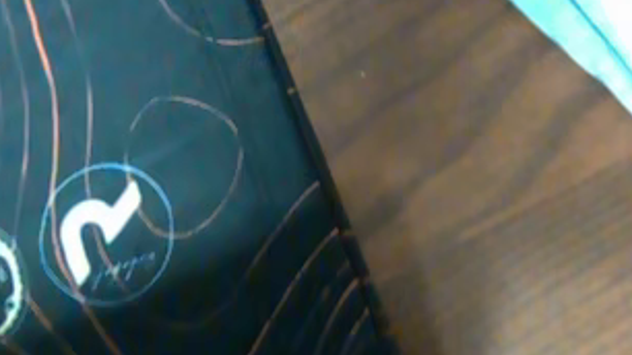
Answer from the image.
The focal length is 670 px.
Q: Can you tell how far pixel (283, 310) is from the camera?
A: 20.3 cm
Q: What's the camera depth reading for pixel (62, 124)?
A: 22.7 cm
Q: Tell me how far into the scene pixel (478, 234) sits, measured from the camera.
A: 19.8 cm
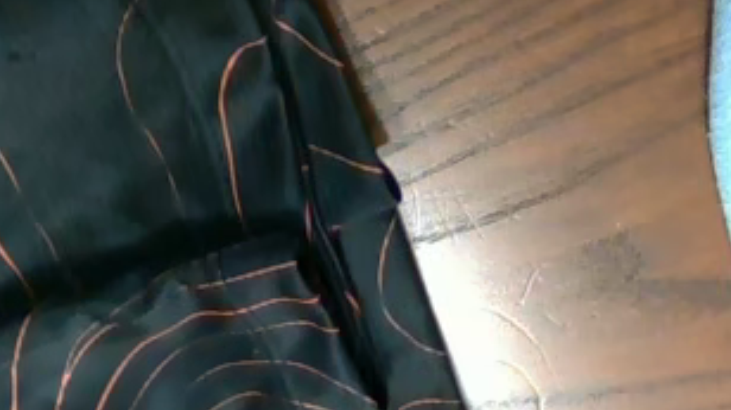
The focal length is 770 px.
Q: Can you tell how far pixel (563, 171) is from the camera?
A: 17.4 cm
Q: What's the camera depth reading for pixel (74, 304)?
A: 17.0 cm
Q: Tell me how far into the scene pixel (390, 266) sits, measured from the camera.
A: 17.7 cm
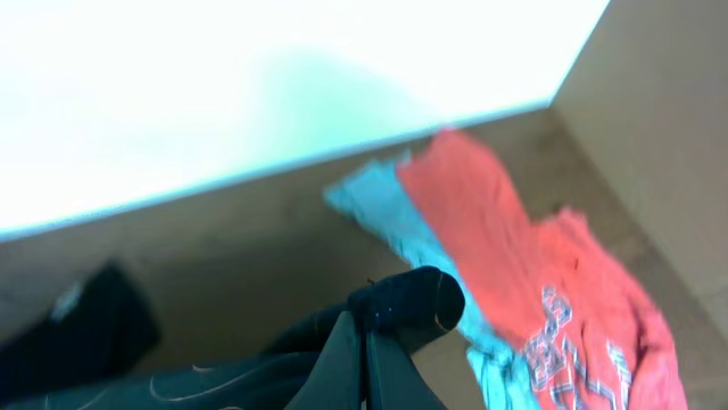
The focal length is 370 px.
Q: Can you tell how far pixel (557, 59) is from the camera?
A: 63.7 cm
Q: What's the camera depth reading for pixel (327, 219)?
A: 62.1 cm
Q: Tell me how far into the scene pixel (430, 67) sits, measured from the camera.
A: 57.1 cm
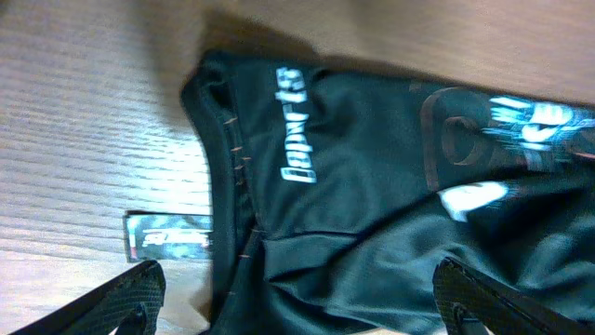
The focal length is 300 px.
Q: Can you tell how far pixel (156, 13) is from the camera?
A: 12.3 cm
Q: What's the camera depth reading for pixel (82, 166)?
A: 14.3 cm
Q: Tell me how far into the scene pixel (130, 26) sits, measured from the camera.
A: 12.3 cm
